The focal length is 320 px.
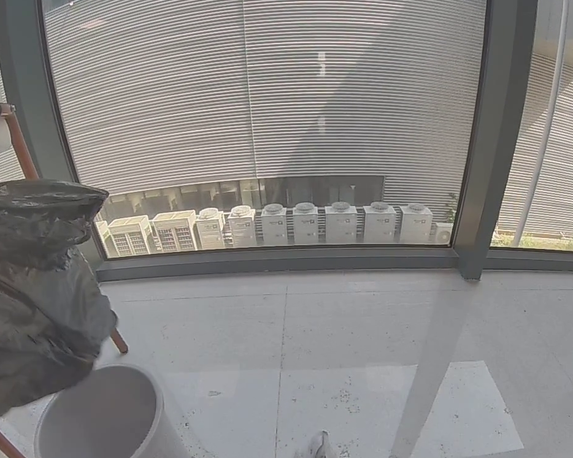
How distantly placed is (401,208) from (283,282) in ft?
1.657

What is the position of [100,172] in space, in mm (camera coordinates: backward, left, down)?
(-1128, 680, -234)

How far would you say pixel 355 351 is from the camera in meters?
0.775

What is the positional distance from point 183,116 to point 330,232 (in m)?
0.639

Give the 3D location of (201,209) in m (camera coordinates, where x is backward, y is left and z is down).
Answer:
(-1.174, 0.308, -0.075)

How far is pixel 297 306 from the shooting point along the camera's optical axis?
0.967 meters

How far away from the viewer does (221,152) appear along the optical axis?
1.093m

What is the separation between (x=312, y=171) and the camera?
1.105 metres

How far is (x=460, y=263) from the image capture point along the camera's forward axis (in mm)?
1084

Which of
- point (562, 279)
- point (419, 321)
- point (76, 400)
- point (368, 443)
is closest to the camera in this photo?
point (76, 400)

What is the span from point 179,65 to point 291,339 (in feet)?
2.978

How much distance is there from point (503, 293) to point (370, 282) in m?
0.486

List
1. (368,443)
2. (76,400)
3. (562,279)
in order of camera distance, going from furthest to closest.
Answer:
(562,279), (368,443), (76,400)

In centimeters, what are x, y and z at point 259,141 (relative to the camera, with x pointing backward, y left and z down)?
(-107.6, 8.9, -28.9)

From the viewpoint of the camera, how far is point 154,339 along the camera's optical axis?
0.882 meters

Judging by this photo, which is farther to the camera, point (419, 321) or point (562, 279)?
point (562, 279)

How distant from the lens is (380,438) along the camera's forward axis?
0.538 meters

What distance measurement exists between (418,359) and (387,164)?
657mm

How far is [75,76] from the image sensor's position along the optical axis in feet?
3.247

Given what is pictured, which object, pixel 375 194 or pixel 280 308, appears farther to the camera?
pixel 375 194

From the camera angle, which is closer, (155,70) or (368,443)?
(368,443)

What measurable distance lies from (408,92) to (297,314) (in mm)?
789

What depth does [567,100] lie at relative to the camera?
91.1 cm
